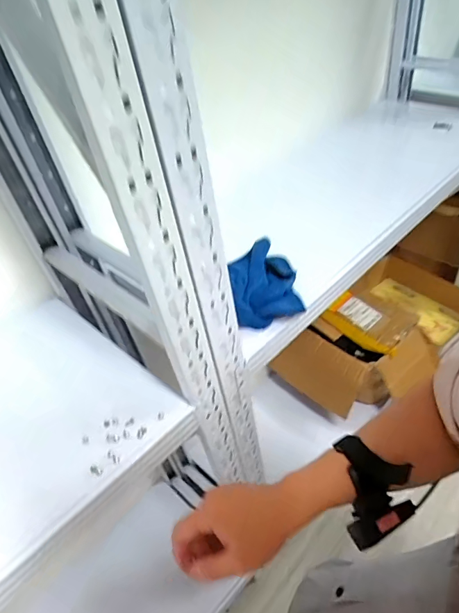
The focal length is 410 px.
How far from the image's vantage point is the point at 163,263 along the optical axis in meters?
0.428

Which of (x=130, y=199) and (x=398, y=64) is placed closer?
(x=130, y=199)

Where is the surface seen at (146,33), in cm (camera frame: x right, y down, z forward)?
(-6.2, -20.6, 32.9)

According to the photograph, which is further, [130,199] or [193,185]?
[193,185]

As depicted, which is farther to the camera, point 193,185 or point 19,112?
point 19,112

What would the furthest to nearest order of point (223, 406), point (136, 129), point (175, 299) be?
point (223, 406)
point (175, 299)
point (136, 129)

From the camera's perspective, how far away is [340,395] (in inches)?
50.27

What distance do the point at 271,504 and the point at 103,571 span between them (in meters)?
1.068

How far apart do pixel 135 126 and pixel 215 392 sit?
0.373 meters

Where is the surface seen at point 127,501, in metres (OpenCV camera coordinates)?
(-0.316, 0.609, 1.283)

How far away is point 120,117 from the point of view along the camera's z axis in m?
0.339

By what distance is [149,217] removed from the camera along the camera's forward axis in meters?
0.395

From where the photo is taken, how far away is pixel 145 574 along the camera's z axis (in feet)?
3.987

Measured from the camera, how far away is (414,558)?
1.922ft

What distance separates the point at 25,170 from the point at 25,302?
228 mm

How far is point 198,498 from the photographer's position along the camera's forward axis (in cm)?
133.7

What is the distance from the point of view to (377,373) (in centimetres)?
129.2

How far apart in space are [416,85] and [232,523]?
155.6 cm

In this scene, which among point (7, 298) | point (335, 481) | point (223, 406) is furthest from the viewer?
point (7, 298)

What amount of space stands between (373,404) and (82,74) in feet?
4.627

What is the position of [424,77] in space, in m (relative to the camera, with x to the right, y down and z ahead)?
(0.653, -0.760, 1.375)

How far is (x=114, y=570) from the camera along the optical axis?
1.209m

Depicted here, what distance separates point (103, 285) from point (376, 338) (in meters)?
0.933
